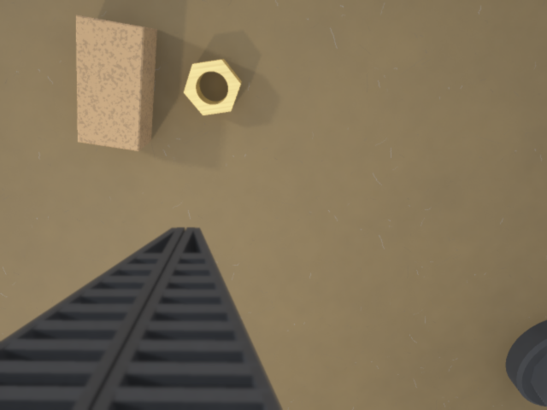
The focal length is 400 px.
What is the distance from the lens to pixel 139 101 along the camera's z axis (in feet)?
0.790

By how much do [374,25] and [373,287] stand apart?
0.202m

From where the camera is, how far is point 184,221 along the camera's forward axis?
1.004 ft

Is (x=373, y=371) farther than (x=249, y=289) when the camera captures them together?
Yes

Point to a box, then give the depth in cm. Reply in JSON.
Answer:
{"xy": [114, 83], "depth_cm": 23.6}

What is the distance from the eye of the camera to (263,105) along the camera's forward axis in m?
0.275

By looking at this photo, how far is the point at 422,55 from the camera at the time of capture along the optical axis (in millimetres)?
266

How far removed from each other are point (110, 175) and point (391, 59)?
0.214 meters

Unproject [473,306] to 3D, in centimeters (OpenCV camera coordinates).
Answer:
(17.4, 8.8, 34.4)

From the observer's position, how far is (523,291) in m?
0.340

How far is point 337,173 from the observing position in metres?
0.295

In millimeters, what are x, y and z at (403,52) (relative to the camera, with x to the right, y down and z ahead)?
(87, -102, 265)

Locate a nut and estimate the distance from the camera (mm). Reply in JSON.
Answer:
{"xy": [197, 92], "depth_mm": 255}

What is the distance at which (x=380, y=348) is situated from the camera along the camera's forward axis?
1.175 ft

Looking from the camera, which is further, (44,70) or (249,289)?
(249,289)

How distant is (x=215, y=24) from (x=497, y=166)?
8.91 inches

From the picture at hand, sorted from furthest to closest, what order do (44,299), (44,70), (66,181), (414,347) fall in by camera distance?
(414,347) > (44,299) > (66,181) > (44,70)

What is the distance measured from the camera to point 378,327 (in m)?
0.349

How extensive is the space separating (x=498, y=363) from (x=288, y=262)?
0.744 feet
